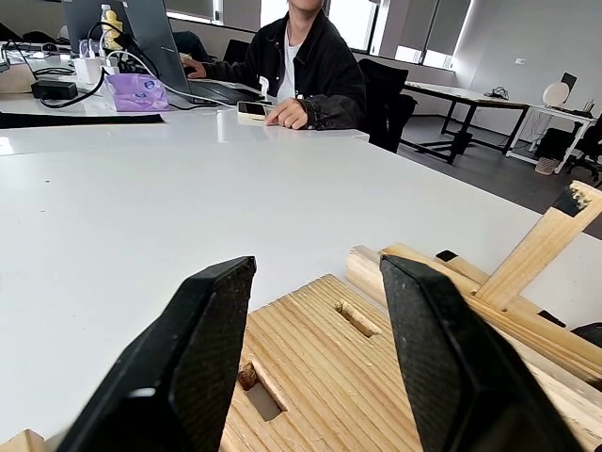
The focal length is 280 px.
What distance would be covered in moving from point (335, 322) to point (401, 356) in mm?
125

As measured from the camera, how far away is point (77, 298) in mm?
227

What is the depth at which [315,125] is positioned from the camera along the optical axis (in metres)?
0.847

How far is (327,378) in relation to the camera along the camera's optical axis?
168mm

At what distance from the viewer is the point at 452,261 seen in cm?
30.9

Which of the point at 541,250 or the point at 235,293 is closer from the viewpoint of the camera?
the point at 235,293

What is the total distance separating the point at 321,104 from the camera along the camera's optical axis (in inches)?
32.32

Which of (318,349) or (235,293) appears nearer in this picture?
(235,293)

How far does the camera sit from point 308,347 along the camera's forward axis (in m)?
0.185

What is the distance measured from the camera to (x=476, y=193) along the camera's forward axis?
22.50 inches

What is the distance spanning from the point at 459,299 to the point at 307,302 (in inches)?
6.22

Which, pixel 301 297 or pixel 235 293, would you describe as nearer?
pixel 235 293

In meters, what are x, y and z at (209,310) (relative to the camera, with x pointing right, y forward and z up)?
(-0.023, 0.065, -0.015)

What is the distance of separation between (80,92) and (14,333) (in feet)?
2.743

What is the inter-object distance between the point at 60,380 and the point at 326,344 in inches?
6.53

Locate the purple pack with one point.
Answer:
(136,91)

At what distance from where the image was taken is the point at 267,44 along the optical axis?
102.9 cm

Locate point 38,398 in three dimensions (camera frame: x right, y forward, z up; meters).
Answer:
(-0.157, 0.162, -0.090)
